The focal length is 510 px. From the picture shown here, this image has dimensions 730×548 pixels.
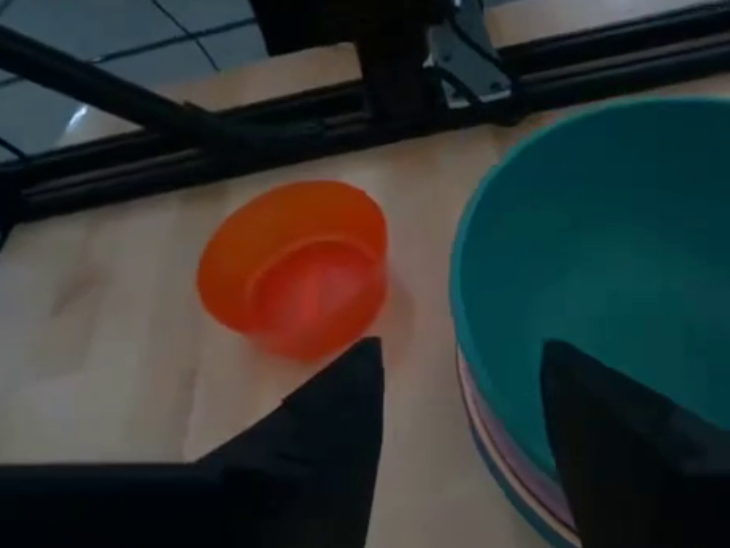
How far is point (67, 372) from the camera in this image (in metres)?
0.37

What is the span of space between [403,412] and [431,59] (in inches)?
10.65

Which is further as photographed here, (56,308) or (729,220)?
(56,308)

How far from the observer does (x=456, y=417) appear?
0.28m

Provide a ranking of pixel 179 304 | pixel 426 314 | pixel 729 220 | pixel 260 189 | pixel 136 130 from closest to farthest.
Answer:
pixel 729 220 < pixel 426 314 < pixel 179 304 < pixel 260 189 < pixel 136 130

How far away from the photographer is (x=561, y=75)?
16.30 inches

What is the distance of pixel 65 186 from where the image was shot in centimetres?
49.2

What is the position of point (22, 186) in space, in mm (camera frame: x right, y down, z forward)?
(-311, -81, 494)

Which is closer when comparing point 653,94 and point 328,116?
point 653,94

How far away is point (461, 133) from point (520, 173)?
0.26 m

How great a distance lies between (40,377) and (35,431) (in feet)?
0.14

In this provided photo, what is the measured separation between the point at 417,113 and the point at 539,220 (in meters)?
0.25

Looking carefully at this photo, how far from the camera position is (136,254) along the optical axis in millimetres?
434

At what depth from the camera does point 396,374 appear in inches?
11.94

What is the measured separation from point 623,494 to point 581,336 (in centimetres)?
14.5

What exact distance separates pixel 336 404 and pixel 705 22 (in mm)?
505

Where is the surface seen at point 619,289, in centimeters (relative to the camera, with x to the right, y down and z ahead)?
(10.6, 0.6, 20.5)

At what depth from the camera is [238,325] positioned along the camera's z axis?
1.063ft

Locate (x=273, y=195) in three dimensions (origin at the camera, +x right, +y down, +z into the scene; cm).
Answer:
(-6.1, -5.3, 35.5)

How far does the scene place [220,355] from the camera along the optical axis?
0.35 meters

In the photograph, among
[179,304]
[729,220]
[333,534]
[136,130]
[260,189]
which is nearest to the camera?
[333,534]

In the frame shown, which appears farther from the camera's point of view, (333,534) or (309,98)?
(309,98)

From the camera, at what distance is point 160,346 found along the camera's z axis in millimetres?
365
